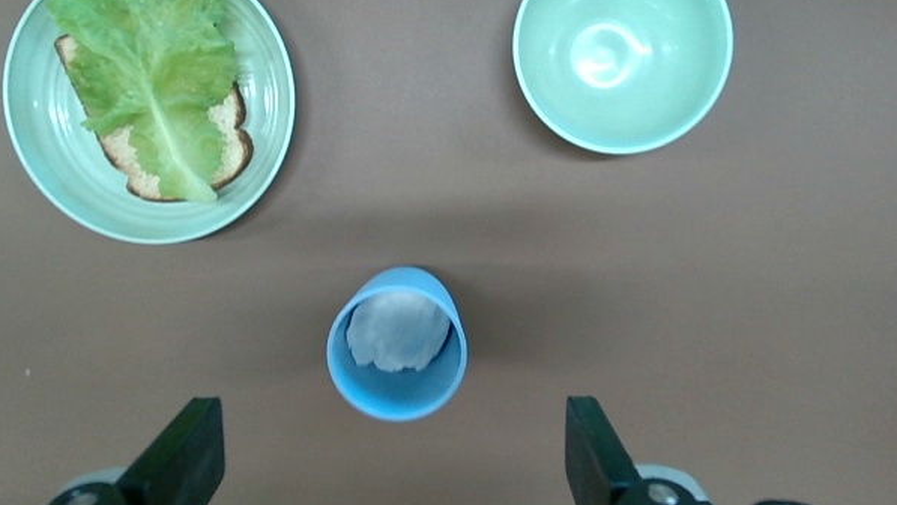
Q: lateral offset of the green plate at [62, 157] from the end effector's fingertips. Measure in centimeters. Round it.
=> 25 cm left
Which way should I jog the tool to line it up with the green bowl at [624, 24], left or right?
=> Right
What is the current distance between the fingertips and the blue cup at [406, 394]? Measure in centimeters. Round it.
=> 21 cm
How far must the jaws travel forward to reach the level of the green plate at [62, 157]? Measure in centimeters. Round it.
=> 25 cm
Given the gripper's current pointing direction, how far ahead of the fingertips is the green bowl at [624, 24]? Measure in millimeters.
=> 246 mm
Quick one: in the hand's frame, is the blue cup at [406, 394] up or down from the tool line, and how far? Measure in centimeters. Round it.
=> 8 cm down
